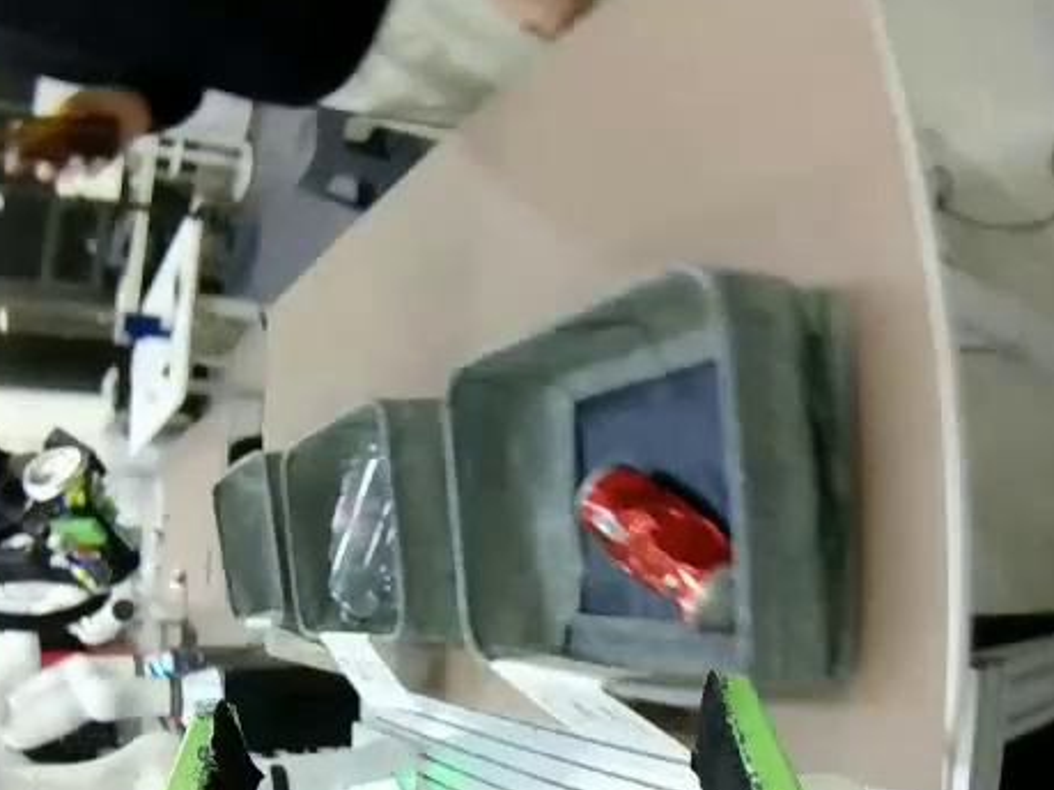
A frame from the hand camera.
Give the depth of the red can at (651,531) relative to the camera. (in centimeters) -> 50.2 centimetres
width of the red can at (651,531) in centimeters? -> 6.2 centimetres
